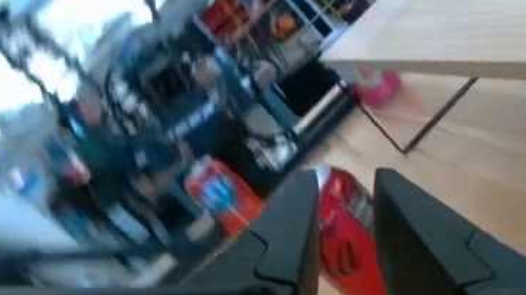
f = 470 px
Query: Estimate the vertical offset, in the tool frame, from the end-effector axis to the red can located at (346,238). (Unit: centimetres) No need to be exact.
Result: The red can located at (346,238) is 12 cm down.
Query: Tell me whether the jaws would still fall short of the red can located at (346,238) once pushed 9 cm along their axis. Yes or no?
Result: Yes.
